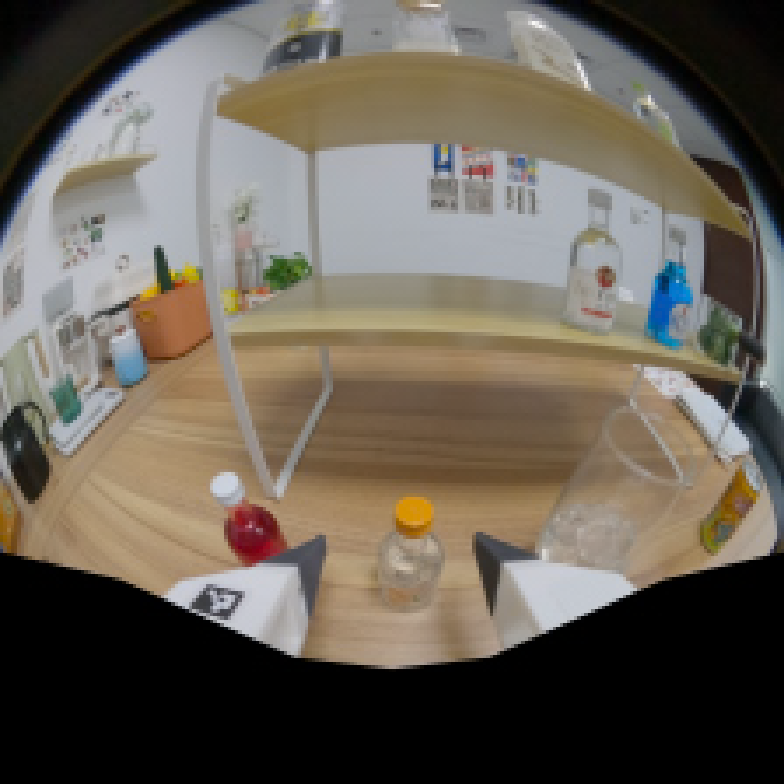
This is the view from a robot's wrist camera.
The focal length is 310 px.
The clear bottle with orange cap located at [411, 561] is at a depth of 13.7 cm.
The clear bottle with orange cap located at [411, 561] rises 9.8 cm from the table.
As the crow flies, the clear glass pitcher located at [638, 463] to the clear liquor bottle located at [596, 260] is 12.6 cm.
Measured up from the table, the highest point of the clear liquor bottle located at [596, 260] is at 24.9 cm.
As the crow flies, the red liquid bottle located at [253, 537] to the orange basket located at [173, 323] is 56.2 cm.
